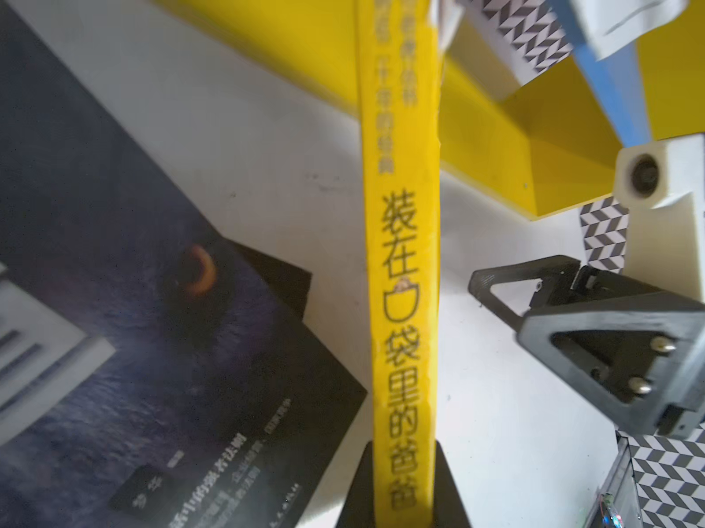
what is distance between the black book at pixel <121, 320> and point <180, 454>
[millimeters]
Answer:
I get 49 millimeters.
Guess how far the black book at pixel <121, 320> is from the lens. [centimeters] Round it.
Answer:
11 centimeters, roughly.
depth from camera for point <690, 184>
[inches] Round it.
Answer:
5 inches.
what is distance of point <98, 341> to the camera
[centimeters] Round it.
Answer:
Somewhere near 10 centimeters.
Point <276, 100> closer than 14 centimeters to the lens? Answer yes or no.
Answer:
No
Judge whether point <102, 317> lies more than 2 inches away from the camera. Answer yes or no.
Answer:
Yes
